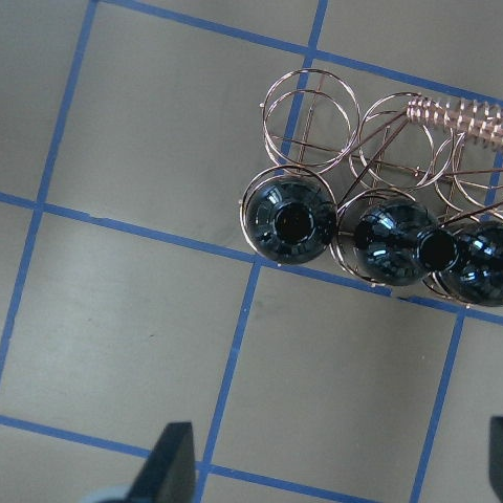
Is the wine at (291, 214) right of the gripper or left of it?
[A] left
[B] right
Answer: A
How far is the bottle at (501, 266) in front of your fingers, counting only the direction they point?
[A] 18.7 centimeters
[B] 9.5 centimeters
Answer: A
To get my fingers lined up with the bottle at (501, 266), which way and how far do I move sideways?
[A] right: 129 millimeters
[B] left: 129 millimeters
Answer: A
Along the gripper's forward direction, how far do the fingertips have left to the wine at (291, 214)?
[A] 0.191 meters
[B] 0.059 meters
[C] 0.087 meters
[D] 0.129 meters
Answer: D
